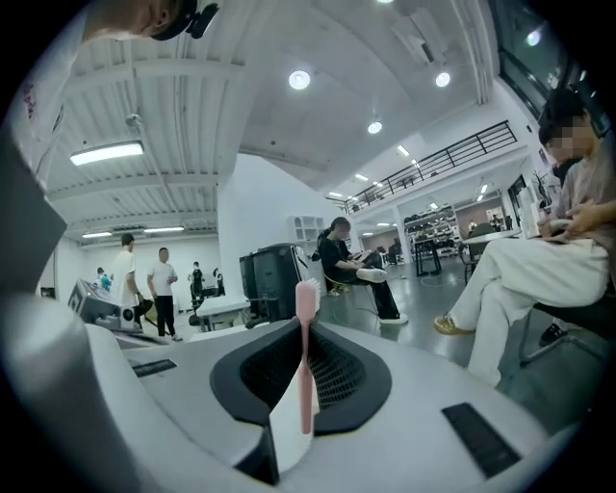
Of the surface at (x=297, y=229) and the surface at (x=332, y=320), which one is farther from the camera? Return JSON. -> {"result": "surface at (x=297, y=229)"}
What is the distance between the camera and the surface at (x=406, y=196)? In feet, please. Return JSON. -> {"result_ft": 14.6}
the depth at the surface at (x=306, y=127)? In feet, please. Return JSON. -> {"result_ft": 14.5}
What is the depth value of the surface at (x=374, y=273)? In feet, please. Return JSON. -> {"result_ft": 3.9}
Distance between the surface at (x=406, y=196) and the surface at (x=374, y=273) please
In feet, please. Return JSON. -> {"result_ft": 15.7}
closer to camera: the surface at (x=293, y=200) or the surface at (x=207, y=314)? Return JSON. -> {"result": "surface at (x=207, y=314)"}
